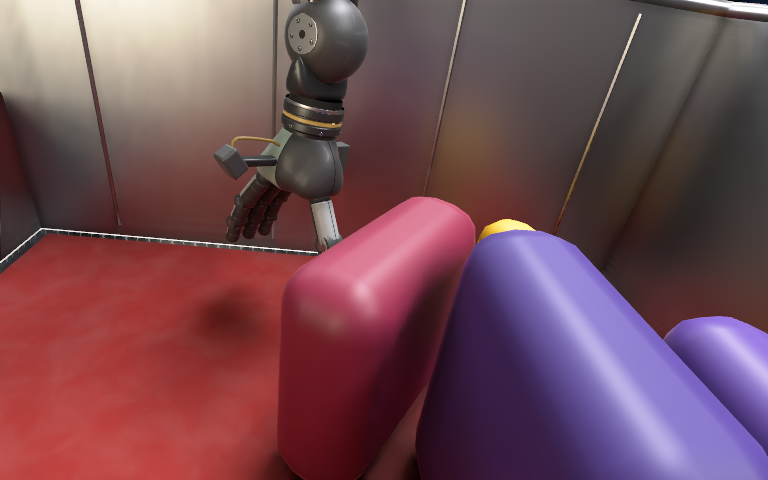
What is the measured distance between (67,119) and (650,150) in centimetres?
81.5

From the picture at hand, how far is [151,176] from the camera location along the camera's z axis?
2.051ft

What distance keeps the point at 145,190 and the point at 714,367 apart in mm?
679

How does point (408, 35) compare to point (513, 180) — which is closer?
point (408, 35)

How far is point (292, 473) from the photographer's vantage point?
1.276 feet

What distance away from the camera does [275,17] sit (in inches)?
20.80

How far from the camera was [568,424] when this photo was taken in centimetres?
18.8

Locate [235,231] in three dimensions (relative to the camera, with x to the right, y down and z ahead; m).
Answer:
(-0.175, -0.010, 0.516)

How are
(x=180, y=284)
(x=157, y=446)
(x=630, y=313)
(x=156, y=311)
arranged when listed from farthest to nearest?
1. (x=180, y=284)
2. (x=156, y=311)
3. (x=157, y=446)
4. (x=630, y=313)

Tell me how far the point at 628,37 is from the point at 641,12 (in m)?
0.030

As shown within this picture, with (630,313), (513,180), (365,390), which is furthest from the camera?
(513,180)

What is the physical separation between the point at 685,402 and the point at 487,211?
519 mm

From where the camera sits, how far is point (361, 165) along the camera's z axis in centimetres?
63.6

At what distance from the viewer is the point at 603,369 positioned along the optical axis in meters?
0.197

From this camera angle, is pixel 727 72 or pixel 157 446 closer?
pixel 157 446

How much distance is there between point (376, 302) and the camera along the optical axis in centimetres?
28.7

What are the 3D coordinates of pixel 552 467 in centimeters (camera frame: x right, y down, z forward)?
(7.3, 9.8, 19.0)

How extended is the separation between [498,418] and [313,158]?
0.285m

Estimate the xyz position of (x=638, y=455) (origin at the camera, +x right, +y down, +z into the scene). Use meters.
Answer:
(0.095, 0.081, 0.165)

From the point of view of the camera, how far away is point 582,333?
0.710 ft

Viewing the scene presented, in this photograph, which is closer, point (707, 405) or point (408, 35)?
point (707, 405)

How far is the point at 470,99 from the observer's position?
596 mm

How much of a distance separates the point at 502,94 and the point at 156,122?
46.6 cm
